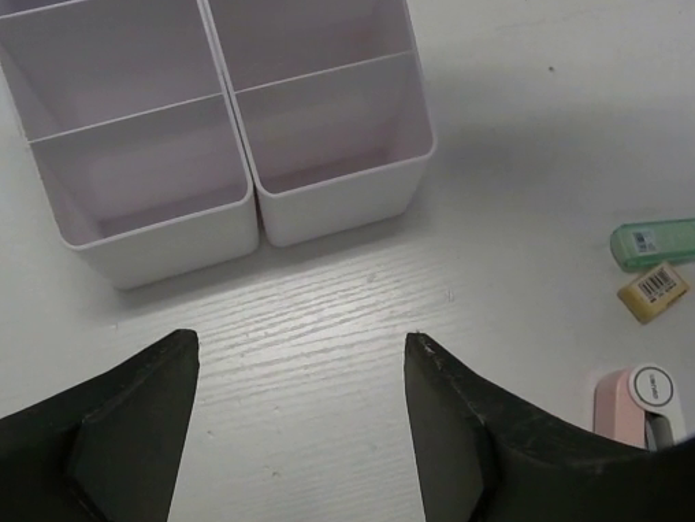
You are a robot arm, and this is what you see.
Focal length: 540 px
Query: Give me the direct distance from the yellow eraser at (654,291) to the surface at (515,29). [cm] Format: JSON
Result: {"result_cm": 20.9}
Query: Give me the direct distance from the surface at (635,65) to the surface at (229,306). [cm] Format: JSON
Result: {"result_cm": 33.2}
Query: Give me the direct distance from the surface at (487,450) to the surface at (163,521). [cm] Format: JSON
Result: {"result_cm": 7.9}
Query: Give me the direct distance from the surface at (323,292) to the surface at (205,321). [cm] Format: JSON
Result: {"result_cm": 7.1}
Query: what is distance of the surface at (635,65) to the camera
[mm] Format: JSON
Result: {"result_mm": 397}
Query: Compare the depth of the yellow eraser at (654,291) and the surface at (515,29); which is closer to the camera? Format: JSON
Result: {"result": "yellow eraser at (654,291)"}
